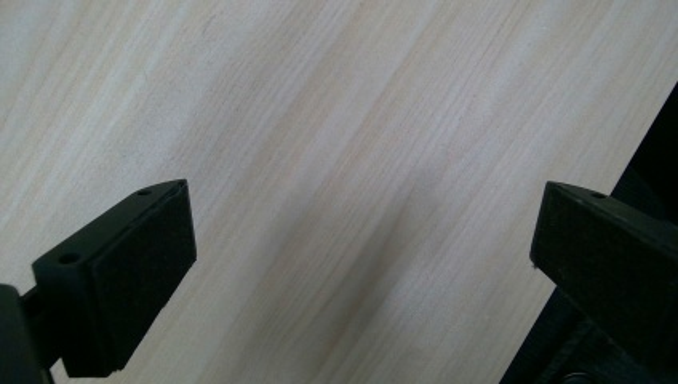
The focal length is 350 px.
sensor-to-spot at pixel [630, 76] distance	6.0 in
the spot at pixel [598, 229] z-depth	2.9 in
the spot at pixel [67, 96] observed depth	5.2 in
